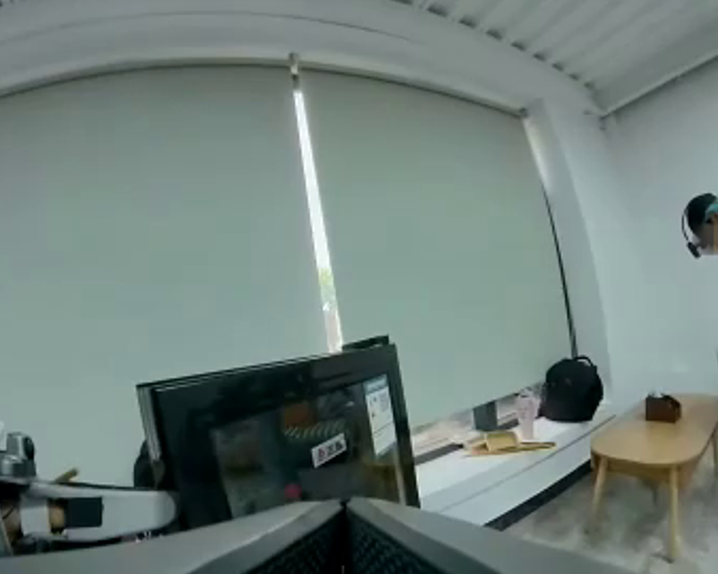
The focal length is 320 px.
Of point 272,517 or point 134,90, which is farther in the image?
point 134,90

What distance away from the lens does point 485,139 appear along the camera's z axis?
201.6cm

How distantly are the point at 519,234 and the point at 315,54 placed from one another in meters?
1.562

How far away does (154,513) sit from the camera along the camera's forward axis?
0.150m

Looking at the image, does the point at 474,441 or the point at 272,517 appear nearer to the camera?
the point at 272,517

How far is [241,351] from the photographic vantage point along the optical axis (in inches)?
47.47

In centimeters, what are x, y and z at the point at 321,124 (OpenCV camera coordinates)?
(-18.1, -82.6, 158.2)

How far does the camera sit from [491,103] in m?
2.100

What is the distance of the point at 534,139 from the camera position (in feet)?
7.194

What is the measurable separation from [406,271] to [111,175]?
1393 mm

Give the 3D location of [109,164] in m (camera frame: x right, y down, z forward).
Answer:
(-1.053, -0.567, 1.164)

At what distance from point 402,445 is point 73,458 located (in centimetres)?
127.4

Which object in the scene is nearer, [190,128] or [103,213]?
[103,213]

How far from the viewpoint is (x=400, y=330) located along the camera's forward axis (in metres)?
1.477

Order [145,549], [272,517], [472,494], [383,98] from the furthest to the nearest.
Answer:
[383,98] → [472,494] → [272,517] → [145,549]

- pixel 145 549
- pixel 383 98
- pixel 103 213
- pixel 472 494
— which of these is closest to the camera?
pixel 145 549

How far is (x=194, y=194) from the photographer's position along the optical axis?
1275 millimetres

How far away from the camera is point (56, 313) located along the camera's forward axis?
961 millimetres

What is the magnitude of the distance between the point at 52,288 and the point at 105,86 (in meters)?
1.010

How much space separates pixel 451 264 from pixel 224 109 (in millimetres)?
1355

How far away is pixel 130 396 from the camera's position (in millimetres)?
1003

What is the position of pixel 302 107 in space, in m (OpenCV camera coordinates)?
(-0.275, -0.919, 1.565)

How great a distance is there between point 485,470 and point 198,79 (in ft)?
7.679
